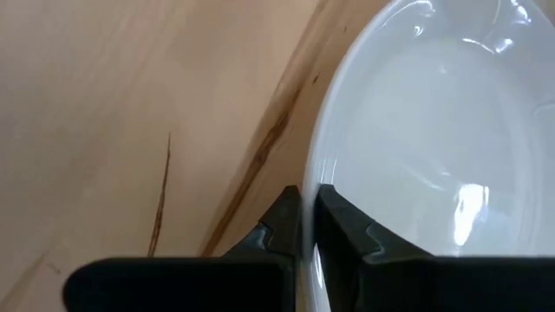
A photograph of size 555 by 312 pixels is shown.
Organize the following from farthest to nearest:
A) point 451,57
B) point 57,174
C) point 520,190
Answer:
1. point 520,190
2. point 451,57
3. point 57,174

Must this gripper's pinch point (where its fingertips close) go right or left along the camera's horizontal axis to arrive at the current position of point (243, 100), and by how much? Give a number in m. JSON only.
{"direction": "left", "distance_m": 0.021}

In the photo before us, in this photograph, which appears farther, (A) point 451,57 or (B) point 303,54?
(A) point 451,57

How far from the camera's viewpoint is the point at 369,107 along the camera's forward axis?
11.6cm

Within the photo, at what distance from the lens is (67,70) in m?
0.070

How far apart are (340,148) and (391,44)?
49mm

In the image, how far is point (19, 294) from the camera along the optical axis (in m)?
0.068

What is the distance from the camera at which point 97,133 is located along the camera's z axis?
7.3 cm

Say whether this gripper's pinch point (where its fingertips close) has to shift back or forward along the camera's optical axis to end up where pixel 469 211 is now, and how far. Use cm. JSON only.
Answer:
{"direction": "forward", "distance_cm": 3.4}

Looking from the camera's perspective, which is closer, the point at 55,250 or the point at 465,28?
the point at 55,250

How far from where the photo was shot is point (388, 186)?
0.394ft

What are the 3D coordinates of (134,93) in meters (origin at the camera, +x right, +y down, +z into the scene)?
(-0.039, -0.017, 0.076)

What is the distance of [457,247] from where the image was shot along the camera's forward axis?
0.139 meters

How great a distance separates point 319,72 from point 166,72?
0.052 metres

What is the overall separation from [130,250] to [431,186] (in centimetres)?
12.5

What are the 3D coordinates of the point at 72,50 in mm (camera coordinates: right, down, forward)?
(-51, -26, 70)

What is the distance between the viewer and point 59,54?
0.225ft

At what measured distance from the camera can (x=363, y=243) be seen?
6.4 centimetres

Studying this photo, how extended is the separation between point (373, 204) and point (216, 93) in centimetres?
7.6

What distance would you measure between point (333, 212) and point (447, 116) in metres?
0.091

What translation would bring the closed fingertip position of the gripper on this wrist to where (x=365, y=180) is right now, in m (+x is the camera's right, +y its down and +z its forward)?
(0.026, -0.008, 0.006)

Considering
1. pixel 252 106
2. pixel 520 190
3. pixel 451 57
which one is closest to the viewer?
pixel 252 106

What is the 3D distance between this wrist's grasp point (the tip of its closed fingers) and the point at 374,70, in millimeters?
61

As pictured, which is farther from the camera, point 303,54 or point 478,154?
point 478,154

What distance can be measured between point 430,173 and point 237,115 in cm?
9.6

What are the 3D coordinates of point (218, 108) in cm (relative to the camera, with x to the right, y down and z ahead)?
(-1.8, -1.4, 8.7)

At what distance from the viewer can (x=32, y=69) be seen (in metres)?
0.067
